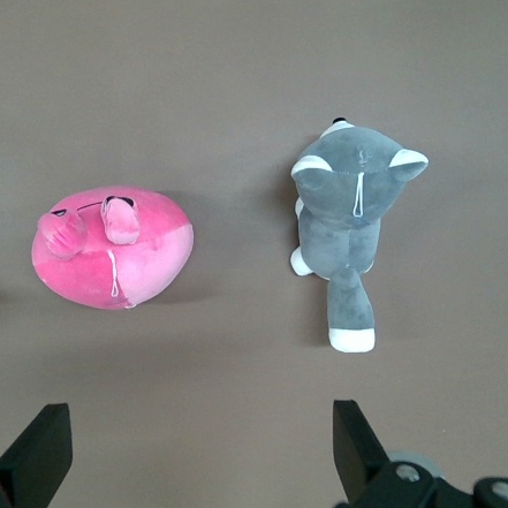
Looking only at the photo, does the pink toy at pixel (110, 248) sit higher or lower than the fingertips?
Higher.
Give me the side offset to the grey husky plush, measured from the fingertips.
13.7 centimetres to the right.
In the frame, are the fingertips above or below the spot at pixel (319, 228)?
Below.
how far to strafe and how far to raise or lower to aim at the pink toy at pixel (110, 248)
11.2 centimetres to the left, then 2.4 centimetres up.
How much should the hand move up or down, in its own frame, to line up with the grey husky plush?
10.1 centimetres up.
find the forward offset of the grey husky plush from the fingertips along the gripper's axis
~30.2 centimetres.
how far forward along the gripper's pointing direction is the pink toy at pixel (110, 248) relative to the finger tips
~30.3 centimetres.
